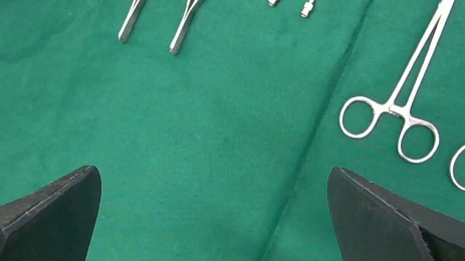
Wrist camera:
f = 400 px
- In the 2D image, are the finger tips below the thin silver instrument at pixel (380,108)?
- Yes.
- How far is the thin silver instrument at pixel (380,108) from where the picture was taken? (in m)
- Depth: 0.235 m.
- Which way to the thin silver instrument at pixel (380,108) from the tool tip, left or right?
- Right, I think.
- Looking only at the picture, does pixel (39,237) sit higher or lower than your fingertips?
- Pixel (39,237) is lower in the picture.
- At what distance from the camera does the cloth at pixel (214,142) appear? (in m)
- Maybe 0.260 m.
